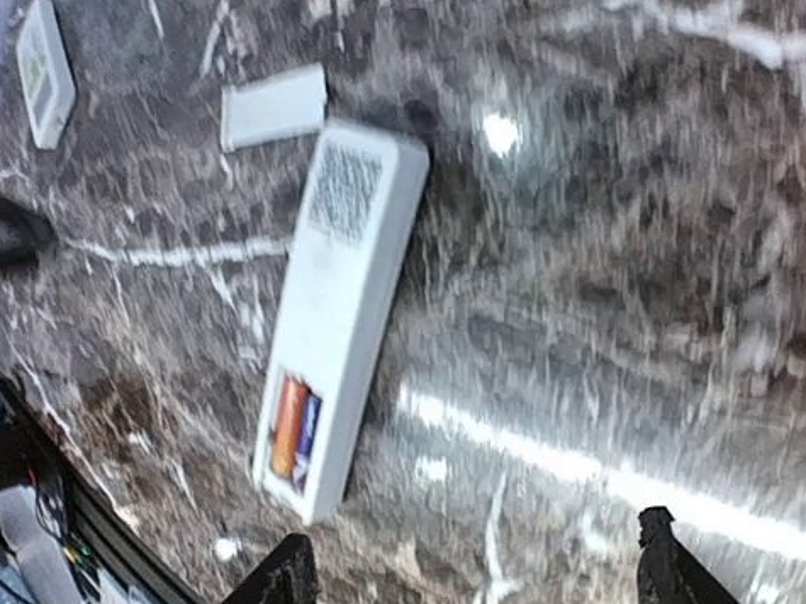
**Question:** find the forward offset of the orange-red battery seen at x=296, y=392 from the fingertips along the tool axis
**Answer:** Around 10.1 cm to go.

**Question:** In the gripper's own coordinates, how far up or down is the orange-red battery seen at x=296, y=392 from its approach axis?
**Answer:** Move the gripper 4.1 cm down.

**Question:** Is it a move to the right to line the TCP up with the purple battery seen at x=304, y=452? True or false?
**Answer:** false

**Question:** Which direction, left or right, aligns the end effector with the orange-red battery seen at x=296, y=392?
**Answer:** Left for the orange-red battery seen at x=296, y=392.

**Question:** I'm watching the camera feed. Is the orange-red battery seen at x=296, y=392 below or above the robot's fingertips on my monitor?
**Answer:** In the camera image, the orange-red battery seen at x=296, y=392 is above the robot's fingertips.

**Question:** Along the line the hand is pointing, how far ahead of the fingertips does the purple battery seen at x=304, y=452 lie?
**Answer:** Looks like 9.1 cm.

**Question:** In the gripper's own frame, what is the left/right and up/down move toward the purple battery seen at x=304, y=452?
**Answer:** Go 6.3 cm left and 6.1 cm down.

